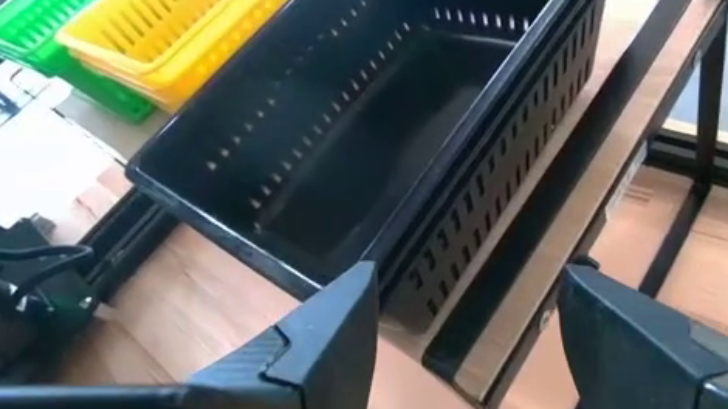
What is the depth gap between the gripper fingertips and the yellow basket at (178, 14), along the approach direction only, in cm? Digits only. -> 22.3
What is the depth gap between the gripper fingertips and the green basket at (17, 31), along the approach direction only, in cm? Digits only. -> 26.0
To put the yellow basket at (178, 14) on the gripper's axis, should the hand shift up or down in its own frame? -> up
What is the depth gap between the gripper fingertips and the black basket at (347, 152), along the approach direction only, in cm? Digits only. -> 11.7
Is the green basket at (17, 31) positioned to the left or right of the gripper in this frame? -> left
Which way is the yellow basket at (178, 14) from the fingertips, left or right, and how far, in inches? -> 6.3 left
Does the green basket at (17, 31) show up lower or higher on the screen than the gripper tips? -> higher
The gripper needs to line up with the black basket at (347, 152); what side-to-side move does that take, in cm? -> 4.5 left
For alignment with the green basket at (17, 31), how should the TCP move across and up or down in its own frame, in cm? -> 29.0 left; 4.0 up
